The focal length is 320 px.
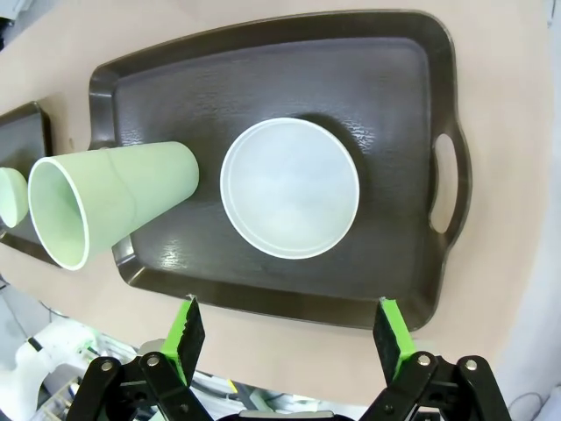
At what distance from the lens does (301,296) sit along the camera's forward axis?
1.101 feet

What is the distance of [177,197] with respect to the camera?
0.997 ft

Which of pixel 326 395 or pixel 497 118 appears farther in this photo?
pixel 326 395

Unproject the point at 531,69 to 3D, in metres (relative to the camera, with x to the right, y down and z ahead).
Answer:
(0.220, -0.130, 0.198)

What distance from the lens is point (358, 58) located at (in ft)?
0.814

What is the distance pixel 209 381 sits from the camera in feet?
2.232

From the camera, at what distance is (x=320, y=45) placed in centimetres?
25.4

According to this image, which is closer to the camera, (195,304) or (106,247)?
(195,304)

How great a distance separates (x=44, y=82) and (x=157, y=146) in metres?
0.317

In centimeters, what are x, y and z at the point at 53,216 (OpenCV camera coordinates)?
(-19.6, 0.0, 22.5)

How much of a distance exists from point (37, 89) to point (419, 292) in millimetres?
624

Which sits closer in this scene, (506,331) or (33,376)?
(506,331)

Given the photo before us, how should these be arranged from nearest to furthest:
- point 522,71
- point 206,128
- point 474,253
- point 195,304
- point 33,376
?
point 195,304
point 522,71
point 474,253
point 206,128
point 33,376

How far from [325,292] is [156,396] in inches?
10.36

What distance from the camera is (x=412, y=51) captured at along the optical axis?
23.2cm

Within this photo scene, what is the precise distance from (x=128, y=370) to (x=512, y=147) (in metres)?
0.312

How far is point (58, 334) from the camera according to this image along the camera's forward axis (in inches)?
27.94

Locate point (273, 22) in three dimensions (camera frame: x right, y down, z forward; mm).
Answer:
(-8, -161, 233)

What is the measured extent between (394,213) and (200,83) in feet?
0.750

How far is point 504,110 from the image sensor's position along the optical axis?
22.1cm

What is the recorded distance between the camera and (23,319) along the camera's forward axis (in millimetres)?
2859

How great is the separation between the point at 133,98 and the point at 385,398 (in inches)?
14.82

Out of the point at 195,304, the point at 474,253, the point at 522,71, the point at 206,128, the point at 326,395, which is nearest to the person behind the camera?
the point at 195,304
